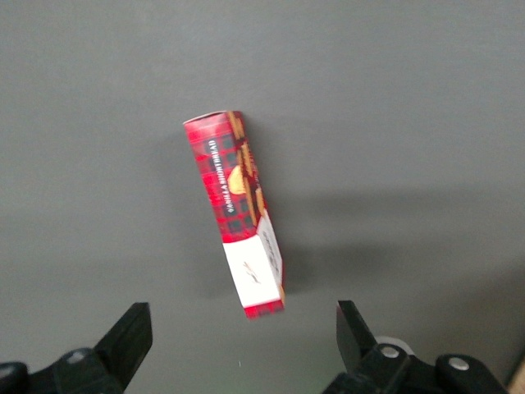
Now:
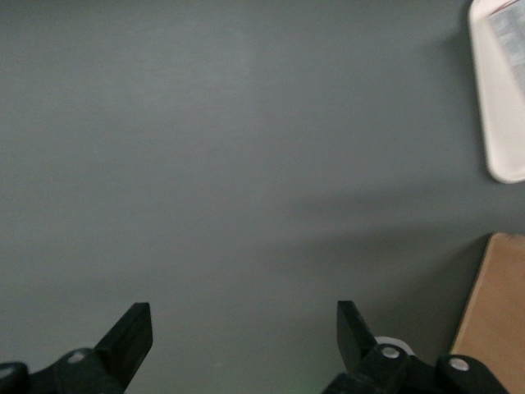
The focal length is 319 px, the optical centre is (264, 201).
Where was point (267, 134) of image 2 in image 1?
[343, 82]
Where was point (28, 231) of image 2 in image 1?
[23, 180]
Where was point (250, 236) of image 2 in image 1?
[303, 210]
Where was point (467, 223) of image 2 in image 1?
out of view
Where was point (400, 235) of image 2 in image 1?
[483, 224]
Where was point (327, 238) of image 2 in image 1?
[396, 220]
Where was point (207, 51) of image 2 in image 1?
out of view
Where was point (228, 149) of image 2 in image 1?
[291, 98]
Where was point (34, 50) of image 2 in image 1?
out of view
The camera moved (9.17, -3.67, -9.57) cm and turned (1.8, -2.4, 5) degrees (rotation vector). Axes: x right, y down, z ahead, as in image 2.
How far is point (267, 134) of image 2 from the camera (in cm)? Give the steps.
In image 1: (343, 82)
Lens distortion: small
Corrected for the turn = (343, 82) rotated by (-1.8, 2.4, -5) degrees = (346, 85)
Shift in x = 346 - 267 = 79 px
Pixels from centre = 346 - 264 = 82 px
Depth = (focal length * move right - pixels from centre * move ahead) / shift = (319 * 9.17 - 82 * (-9.57)) / 79 = (2925.23 - (-784.74)) / 79 = 3709.97 / 79 = 47.0 cm
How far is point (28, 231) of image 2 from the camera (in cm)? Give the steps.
In image 1: (23, 180)
Lens distortion: small
Corrected for the turn = (23, 180) rotated by (-1.8, 2.4, -5) degrees = (43, 210)
Shift in y = 210 - 231 = -21 px
Pixels from centre = 210 - 201 = 9 px
Depth = (focal length * move down - pixels from centre * move ahead) / shift = (319 * (-3.67) - 9 * (-9.57)) / (-21) = (-1170.73 - (-86.13)) / (-21) = -1084.6 / (-21) = 51.6 cm
